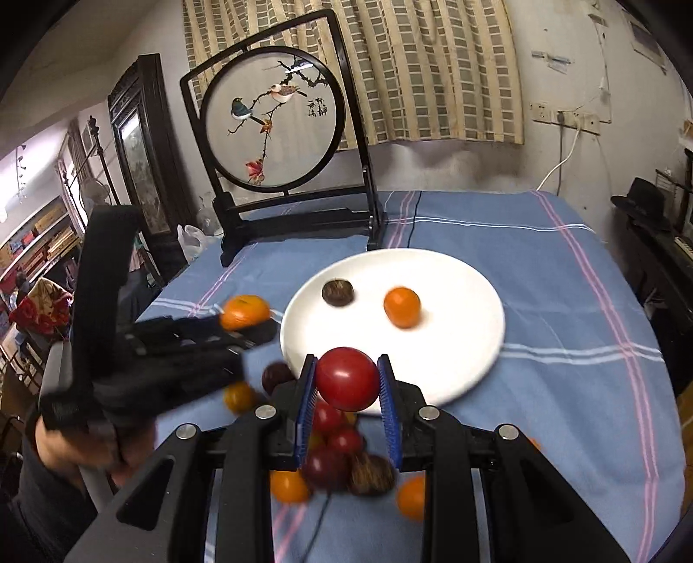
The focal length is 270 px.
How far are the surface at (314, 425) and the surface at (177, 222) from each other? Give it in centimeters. About 162cm apart.
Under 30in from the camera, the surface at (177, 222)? No
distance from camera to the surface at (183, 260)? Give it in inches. Roughly 61in from the viewpoint.
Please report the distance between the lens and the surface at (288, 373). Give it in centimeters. The camera is 26cm from the surface at (288, 373).
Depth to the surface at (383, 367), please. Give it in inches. It's about 4in away.
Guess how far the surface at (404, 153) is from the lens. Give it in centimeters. Looks like 99cm.
